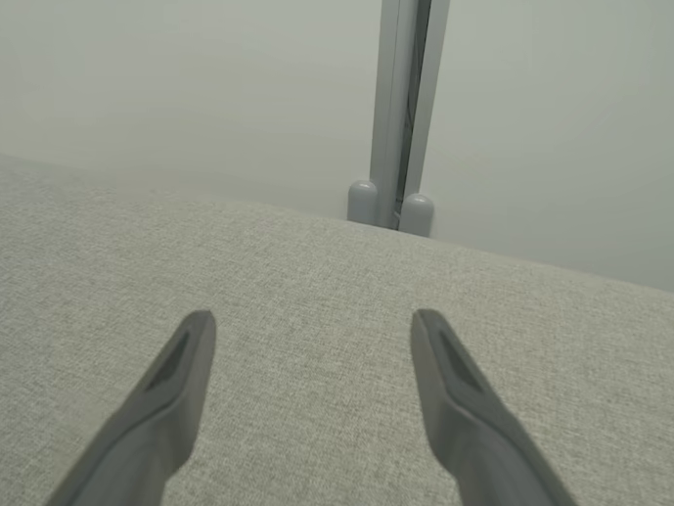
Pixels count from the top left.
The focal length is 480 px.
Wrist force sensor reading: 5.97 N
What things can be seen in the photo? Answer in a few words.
Two gripper fingers, grey surface, pale panels, grey posts
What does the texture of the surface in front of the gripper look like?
It has a fine, speckled, woven-looking texture.
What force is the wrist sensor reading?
The wrist force sensor reads 5.97 N.
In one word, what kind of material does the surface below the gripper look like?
Fabric
From this vantage point, how far off is the grey post at [401, 63]? Use centimetres. Return JSON.
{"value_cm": 55.1}
